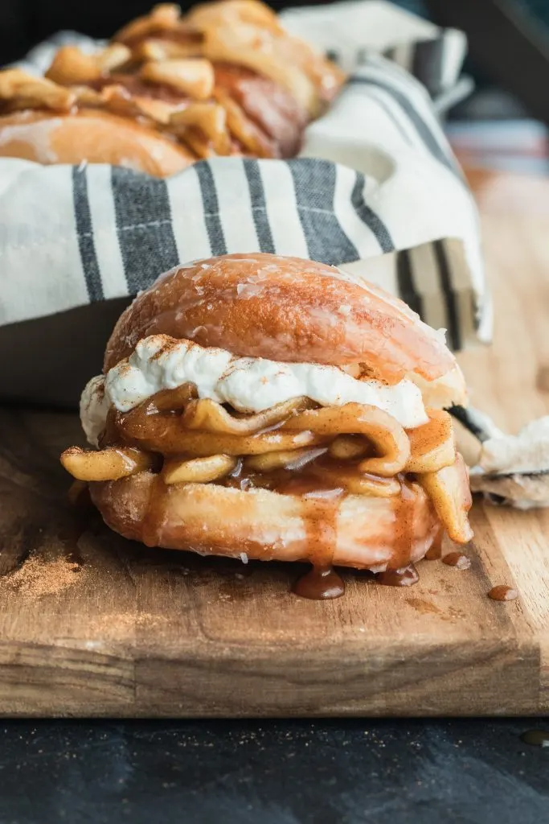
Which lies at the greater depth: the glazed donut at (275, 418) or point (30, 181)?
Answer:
Point (30, 181) is deeper.
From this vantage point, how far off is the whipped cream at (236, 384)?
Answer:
I'd estimate 37.3 cm.
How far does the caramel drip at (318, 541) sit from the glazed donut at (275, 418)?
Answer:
Best guess: 3.2 cm.
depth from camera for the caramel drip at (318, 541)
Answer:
It's roughly 37.7 cm from the lens.
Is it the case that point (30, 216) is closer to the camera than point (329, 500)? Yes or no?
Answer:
No
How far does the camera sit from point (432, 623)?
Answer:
Looks like 36.6 cm.
